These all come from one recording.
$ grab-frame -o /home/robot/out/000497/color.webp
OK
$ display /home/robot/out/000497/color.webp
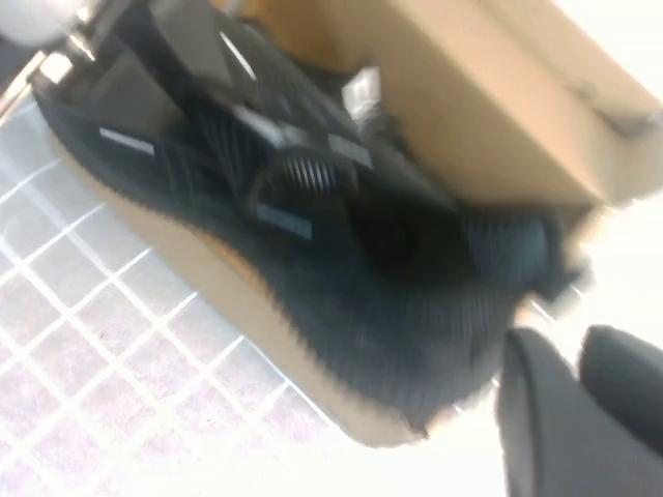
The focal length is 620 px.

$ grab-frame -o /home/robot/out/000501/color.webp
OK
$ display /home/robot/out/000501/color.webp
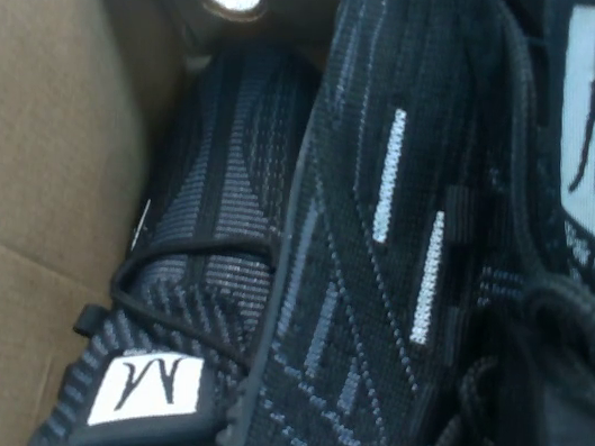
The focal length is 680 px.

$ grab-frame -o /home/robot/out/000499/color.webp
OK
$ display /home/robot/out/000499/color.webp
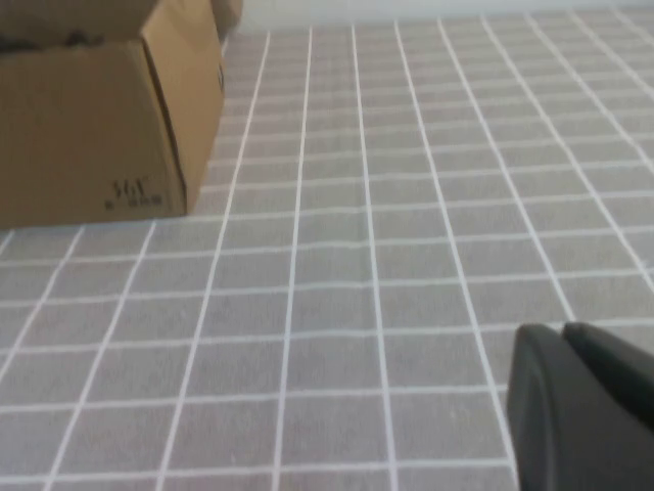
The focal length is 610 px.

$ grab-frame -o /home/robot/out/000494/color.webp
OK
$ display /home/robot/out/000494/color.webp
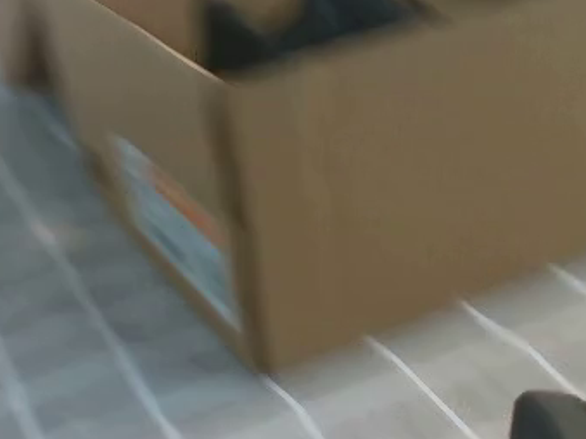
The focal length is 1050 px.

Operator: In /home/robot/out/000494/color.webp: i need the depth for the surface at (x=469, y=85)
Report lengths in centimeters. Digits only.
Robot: 41.2
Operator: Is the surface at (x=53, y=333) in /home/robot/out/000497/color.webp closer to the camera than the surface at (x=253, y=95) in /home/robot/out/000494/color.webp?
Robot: No.
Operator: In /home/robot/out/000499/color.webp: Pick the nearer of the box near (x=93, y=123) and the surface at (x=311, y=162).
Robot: box near (x=93, y=123)
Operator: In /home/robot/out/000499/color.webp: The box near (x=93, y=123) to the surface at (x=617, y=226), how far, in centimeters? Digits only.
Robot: 31.9
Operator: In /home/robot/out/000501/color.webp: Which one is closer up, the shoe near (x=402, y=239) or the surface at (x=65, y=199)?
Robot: shoe near (x=402, y=239)
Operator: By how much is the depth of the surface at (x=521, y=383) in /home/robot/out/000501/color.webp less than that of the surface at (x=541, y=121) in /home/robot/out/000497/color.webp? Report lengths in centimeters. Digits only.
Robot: 36.2
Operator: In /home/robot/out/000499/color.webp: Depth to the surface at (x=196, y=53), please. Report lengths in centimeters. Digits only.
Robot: 45.9
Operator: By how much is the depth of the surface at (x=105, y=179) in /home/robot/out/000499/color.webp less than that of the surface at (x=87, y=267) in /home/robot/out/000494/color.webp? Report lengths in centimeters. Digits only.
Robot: 12.8
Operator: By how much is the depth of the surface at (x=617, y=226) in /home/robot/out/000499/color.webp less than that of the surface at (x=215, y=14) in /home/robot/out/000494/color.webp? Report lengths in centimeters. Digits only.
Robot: 11.6
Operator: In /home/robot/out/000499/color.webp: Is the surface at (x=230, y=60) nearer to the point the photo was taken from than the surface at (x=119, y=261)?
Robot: No.
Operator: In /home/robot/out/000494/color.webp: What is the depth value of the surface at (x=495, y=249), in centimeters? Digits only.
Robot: 45.6
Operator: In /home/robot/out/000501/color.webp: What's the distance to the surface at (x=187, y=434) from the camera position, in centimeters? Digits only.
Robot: 18.0
